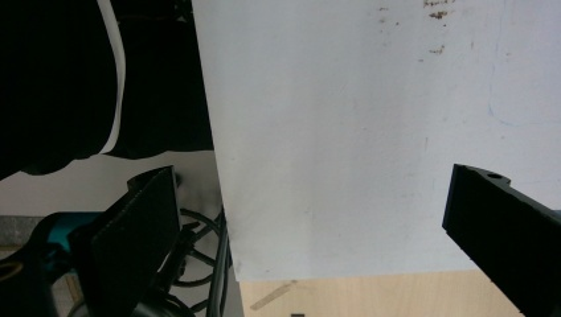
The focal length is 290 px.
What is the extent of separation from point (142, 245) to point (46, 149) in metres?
0.336

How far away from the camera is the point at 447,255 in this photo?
0.383 m

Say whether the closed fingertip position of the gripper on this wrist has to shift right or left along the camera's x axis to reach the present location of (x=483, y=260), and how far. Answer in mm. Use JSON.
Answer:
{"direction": "right", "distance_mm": 50}

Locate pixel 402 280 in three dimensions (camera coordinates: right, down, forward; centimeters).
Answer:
(17.9, 17.9, 41.7)

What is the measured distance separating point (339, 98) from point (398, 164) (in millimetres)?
108

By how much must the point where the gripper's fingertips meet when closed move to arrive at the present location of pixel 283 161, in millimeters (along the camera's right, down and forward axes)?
(-4, -2, 224)

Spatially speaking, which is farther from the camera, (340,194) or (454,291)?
(454,291)

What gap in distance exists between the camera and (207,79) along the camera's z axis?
30.2cm

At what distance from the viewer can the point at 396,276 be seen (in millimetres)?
414

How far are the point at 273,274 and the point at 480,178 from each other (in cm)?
35.4

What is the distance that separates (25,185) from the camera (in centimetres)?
108.0

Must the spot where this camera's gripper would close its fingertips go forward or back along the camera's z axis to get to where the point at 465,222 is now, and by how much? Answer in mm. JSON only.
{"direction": "back", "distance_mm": 24}

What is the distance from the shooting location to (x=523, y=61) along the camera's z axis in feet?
0.989

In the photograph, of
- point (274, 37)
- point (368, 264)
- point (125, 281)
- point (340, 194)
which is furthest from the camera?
point (368, 264)

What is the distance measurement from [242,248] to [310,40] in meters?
0.267

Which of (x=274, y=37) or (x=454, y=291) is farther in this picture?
(x=454, y=291)

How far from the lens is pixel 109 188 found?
108.4 cm

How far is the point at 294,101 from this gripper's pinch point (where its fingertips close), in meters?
0.211

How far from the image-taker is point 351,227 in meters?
0.367

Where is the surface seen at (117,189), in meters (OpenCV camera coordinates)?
(-0.617, 0.119, 1.085)

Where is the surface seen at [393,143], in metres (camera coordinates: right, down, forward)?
(0.131, -0.017, 0.330)

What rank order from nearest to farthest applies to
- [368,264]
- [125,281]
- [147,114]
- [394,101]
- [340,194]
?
[125,281], [394,101], [340,194], [368,264], [147,114]

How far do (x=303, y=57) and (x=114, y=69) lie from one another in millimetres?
238

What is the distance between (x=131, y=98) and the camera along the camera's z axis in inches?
15.57

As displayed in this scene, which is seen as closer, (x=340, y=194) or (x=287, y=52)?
(x=287, y=52)

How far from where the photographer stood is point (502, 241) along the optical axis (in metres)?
0.075

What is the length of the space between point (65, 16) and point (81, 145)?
0.500 feet
